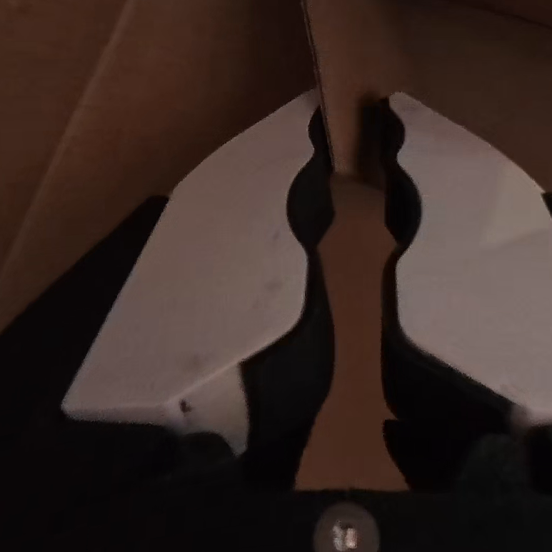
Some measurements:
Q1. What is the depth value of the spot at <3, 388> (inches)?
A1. The camera is 3.0 in from the spot at <3, 388>.

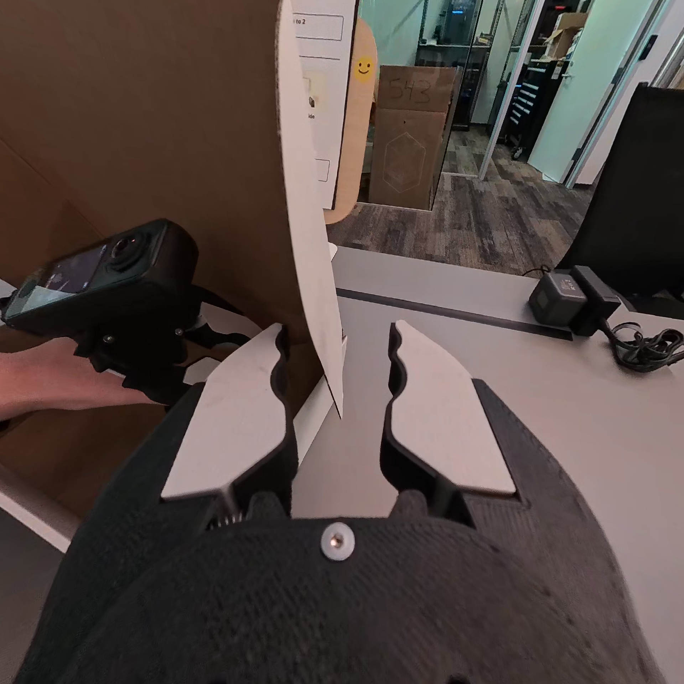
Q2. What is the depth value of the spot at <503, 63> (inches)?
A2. The camera is 166.7 in from the spot at <503, 63>.

